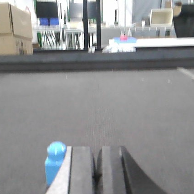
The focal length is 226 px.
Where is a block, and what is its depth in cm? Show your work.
Position in the image: (55, 161)
Endpoints: (50, 184), (58, 141)
Apparent size = √((58 − 50)² + (184 − 141)²) = 44 px
Physical size ≈ 6.2 cm
Distance = focal length × physical size / apparent size = 226 × 6.2 / 44 = 31.8 cm
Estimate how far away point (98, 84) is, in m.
0.811
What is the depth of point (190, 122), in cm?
51.2
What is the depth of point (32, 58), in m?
1.014
